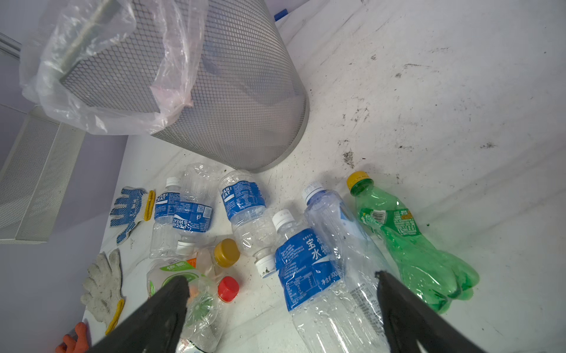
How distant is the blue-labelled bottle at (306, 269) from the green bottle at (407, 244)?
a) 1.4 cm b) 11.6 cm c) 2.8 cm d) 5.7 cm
b)

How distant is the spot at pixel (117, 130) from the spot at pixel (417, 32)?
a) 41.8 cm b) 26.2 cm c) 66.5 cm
a)

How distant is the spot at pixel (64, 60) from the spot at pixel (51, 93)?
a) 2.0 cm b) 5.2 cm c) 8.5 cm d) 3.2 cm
d)

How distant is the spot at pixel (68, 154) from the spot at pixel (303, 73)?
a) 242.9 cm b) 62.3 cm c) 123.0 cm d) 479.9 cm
b)

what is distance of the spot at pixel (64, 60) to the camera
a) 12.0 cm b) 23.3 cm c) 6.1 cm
a)

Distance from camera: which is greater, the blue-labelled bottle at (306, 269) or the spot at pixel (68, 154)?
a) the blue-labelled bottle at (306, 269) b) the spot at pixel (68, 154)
b)

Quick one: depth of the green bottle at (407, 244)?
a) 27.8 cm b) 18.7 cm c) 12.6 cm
b)

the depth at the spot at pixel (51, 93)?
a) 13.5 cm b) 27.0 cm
a)

